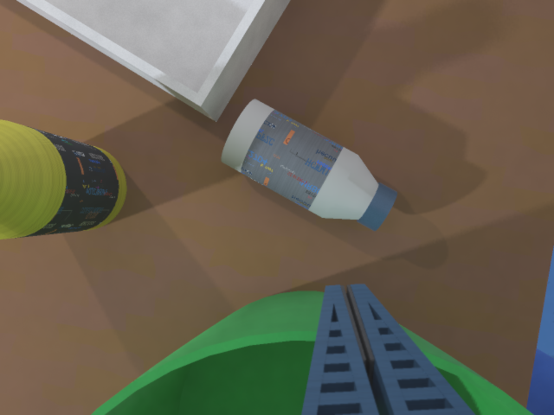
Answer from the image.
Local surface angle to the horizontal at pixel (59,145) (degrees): 90
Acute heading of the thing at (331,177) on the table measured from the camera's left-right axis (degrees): 29
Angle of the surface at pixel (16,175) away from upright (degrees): 32
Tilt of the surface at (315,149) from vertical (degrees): 61
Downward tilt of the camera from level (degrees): 87
